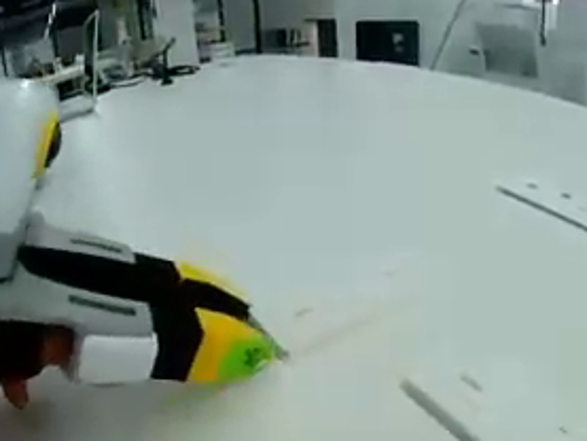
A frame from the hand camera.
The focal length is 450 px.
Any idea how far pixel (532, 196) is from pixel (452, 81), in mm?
roughly 741 millimetres

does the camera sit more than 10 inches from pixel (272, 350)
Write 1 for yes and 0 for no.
0

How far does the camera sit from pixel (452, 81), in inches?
Roughly 40.0 inches from the viewpoint.

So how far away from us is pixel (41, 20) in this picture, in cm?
Roughly 549.3 centimetres.

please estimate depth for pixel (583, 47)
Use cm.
Roughly 89.0 centimetres.

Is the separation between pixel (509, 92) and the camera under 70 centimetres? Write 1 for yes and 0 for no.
0

